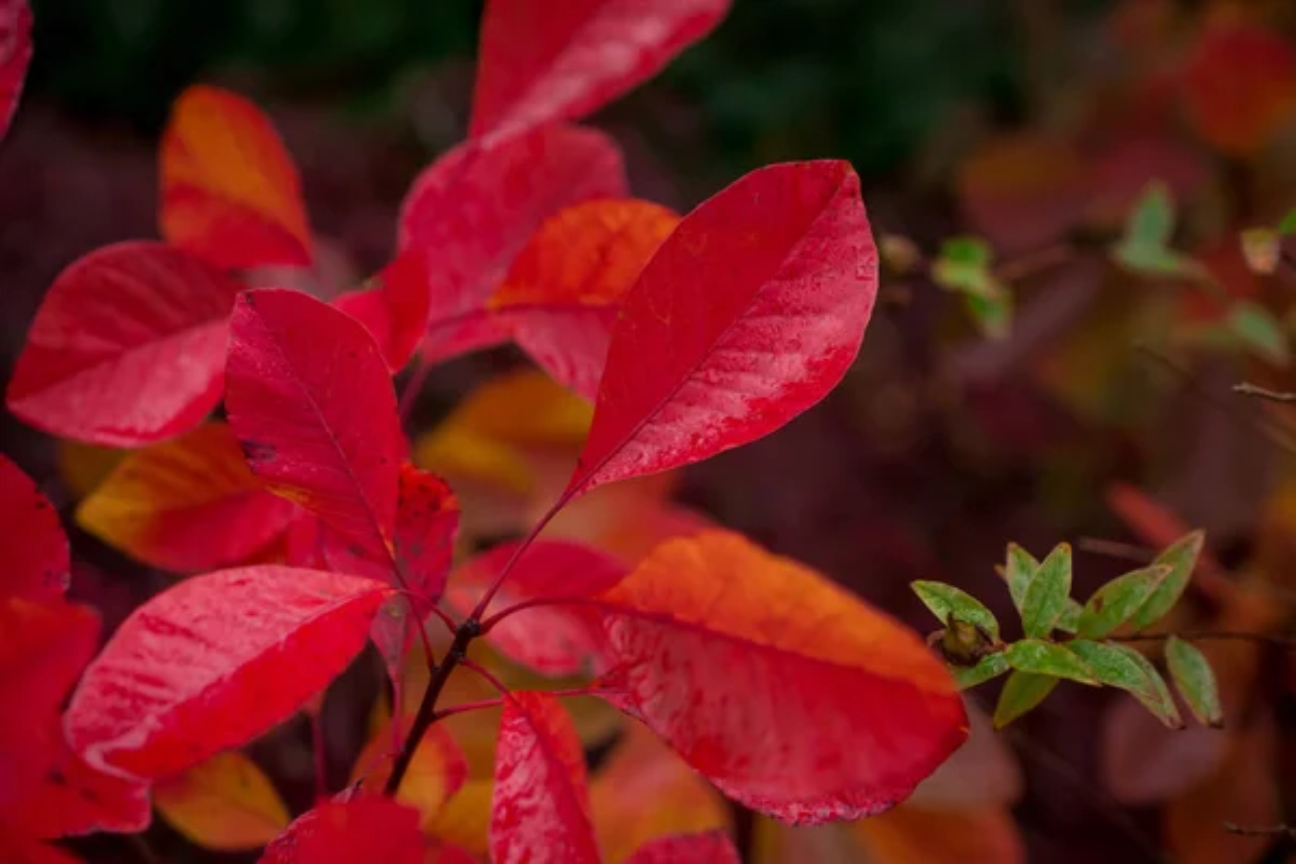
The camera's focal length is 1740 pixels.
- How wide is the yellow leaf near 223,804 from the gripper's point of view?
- About 25 millimetres.
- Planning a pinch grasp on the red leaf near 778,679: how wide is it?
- About 33 millimetres.
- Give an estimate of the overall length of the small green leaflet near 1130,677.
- About 19 millimetres.
